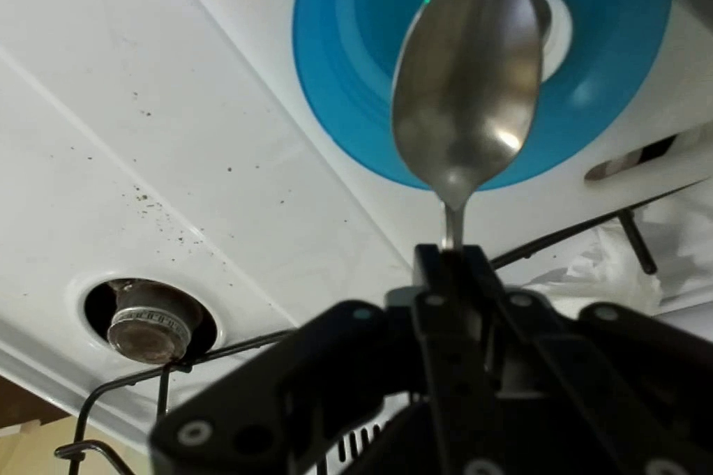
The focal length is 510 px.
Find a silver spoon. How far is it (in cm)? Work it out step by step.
Position in the image: (469, 72)
Edges: (392, 94), (531, 120)
Size in pixels = √((531 - 392)² + (120 - 94)²) = 141 px
Real size ≈ 4.3 cm
Distance = focal length × real size / size in pixels = 510 × 4.3 / 141 = 15.6 cm
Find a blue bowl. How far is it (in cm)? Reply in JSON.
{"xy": [357, 6], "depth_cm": 20.7}
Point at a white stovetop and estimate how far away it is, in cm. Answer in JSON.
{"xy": [109, 78], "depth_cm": 24.5}
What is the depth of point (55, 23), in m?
0.233
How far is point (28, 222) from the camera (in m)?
0.342
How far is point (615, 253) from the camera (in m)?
0.299
